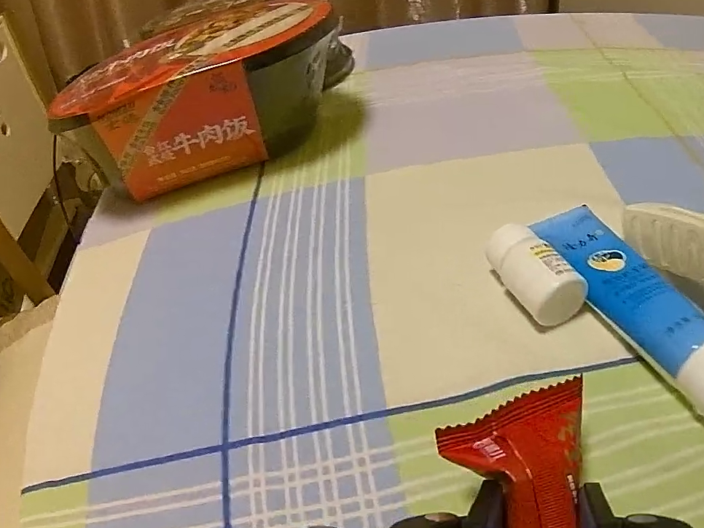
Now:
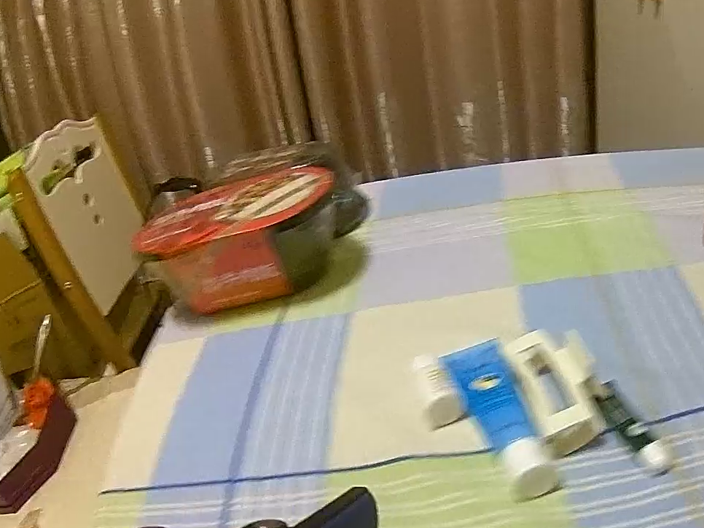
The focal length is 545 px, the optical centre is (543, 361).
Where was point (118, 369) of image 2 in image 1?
[35, 301]
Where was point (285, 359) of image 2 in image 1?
[275, 246]
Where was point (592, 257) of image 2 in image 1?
[663, 115]
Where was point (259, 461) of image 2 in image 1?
[265, 408]
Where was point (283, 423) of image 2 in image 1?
[294, 342]
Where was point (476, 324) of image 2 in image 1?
[545, 189]
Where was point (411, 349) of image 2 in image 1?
[474, 220]
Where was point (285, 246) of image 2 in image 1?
[262, 92]
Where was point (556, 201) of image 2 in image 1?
[592, 55]
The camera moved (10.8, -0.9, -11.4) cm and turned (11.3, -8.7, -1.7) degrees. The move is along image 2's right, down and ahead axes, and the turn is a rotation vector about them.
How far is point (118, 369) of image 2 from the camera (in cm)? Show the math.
Match in image 1: (35, 301)
Lens distortion: too large to triangulate
Depth ≈ 87.3 cm
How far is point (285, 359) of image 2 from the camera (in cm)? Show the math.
Match in image 1: (275, 246)
Lens distortion: too large to triangulate
Depth ≈ 40.8 cm
